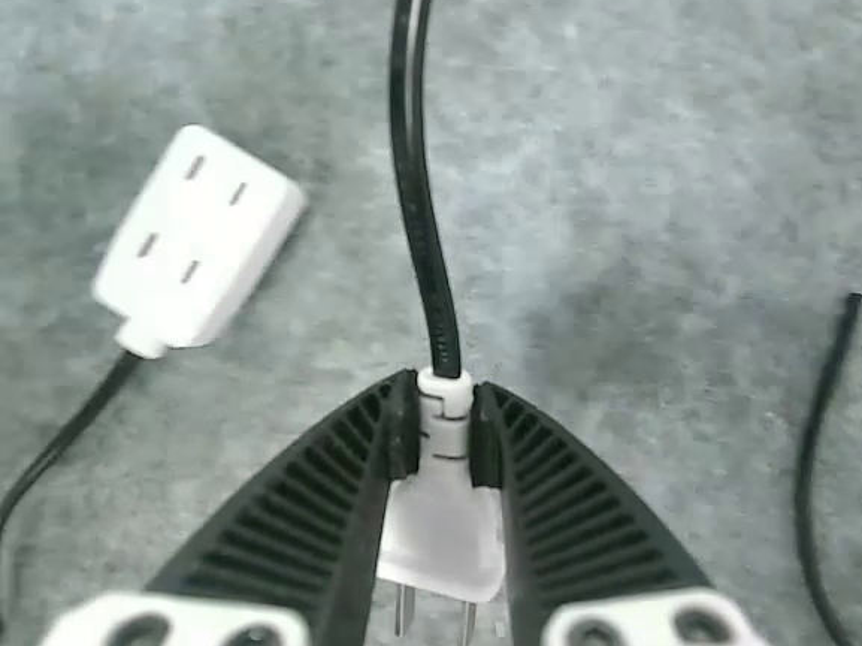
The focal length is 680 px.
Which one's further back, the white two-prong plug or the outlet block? the outlet block
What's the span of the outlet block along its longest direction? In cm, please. 5.9 cm
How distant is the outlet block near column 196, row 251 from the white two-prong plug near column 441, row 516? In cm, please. 9.1 cm
